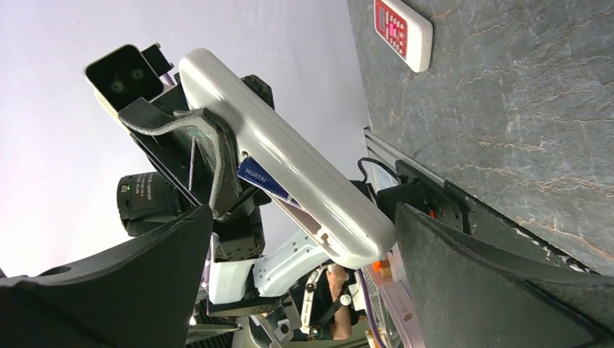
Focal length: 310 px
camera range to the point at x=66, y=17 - 0.591 m
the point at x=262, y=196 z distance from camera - 0.325 m
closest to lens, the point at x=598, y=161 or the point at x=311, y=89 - the point at x=598, y=161
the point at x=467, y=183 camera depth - 0.331 m
